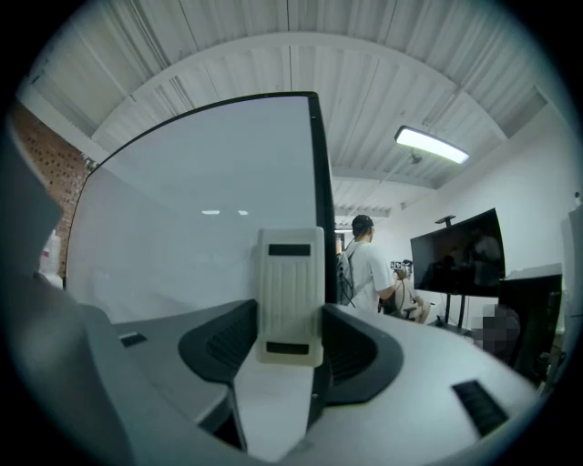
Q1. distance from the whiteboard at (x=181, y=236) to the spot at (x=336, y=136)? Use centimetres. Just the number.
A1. 199.9

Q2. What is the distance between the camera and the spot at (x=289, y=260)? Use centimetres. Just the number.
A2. 10.1

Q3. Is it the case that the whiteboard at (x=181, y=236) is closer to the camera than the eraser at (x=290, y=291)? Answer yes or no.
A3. No.

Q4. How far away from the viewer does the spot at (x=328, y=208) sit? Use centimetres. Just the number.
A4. 14.1

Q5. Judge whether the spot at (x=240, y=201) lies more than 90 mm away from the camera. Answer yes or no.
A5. Yes.

